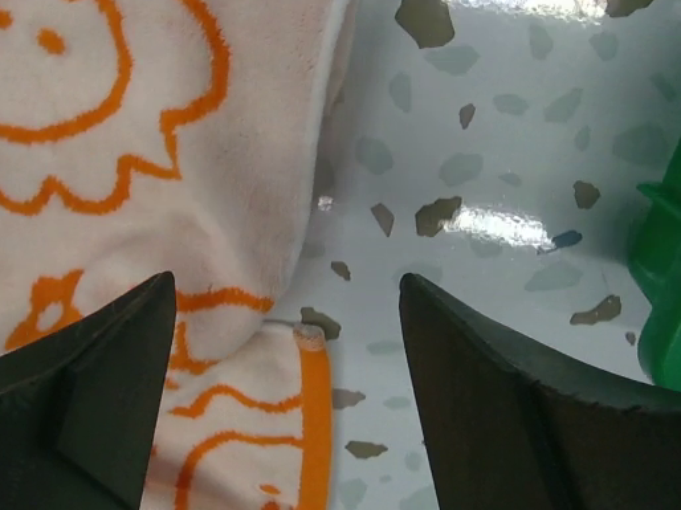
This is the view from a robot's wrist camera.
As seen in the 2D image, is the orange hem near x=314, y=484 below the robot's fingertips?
Yes.
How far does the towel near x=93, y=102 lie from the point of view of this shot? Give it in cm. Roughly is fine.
Around 20 centimetres.
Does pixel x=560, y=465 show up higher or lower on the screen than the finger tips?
In the 2D image, pixel x=560, y=465 appears lower than the finger tips.
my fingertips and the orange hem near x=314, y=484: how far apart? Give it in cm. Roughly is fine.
15 centimetres in a straight line.
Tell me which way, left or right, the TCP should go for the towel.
Left, as far as I can tell.
